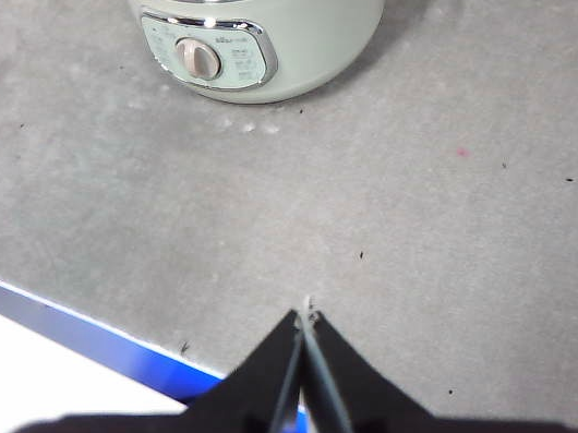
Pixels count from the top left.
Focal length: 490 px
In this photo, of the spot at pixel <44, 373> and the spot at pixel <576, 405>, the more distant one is the spot at pixel <44, 373>.
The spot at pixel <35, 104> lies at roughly fifty-five centimetres from the camera.
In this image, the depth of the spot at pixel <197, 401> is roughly eight centimetres.
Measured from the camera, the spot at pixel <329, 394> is nine centimetres away.
